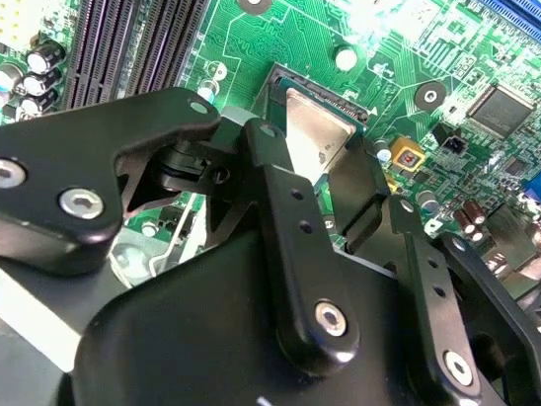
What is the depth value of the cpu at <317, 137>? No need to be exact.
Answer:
about 153 mm
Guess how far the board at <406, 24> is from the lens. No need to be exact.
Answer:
about 132 mm
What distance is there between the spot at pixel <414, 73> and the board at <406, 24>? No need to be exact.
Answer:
about 19 mm
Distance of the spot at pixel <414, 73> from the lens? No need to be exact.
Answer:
about 143 mm
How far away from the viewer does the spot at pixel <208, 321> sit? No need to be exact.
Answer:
about 65 mm
